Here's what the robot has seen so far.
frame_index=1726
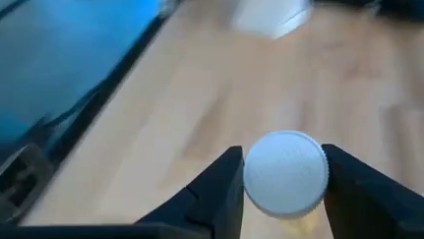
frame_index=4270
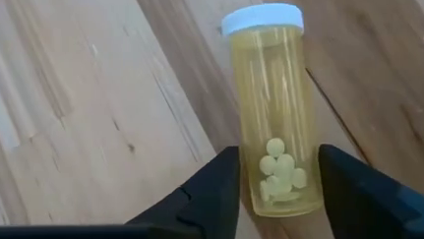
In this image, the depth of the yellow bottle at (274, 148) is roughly 3.8 in.
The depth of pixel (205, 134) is 4.7 in.
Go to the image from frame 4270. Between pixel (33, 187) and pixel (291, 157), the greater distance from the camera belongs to pixel (33, 187).
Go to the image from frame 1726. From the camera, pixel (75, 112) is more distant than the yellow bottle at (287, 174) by 10.2 in.
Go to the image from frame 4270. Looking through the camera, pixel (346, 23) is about 4.0 in away.
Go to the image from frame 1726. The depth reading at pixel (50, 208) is 11.5 in.
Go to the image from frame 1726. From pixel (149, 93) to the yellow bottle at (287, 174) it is 12.0 in.
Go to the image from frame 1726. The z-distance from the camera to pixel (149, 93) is 15.0 in.
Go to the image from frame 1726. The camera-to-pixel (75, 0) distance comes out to 80.4 in.
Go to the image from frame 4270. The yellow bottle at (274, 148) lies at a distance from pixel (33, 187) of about 4.1 in.
